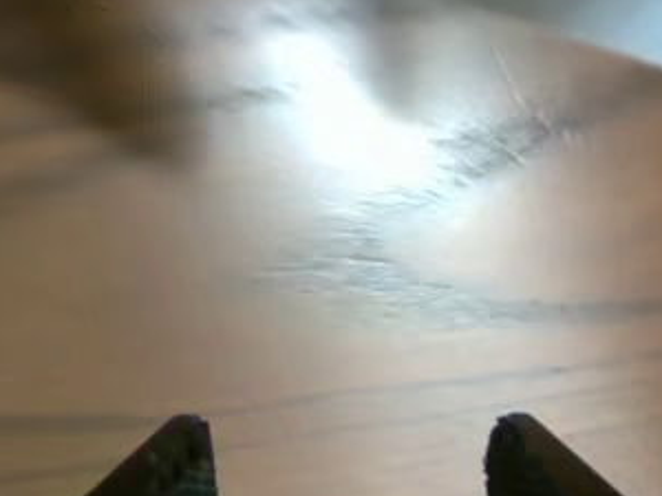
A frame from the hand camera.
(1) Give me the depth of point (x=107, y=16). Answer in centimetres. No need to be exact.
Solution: 10 cm.
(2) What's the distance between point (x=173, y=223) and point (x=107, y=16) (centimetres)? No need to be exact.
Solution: 4 cm.
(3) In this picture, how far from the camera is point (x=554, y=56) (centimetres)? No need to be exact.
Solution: 11 cm.
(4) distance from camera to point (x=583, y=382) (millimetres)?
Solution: 163 mm.
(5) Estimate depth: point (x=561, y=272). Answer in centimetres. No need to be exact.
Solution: 14 cm.
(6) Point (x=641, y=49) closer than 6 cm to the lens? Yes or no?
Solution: No.
